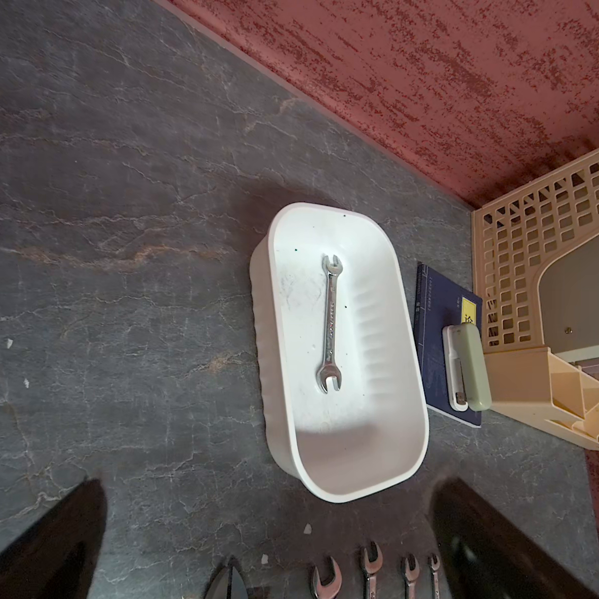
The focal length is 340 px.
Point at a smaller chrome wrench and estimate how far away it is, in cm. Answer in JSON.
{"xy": [328, 370], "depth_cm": 36.7}
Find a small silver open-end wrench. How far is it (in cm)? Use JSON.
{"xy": [372, 566], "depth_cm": 34.1}
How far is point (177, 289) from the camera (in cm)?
31.6
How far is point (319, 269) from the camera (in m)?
0.404
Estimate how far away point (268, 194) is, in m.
0.396
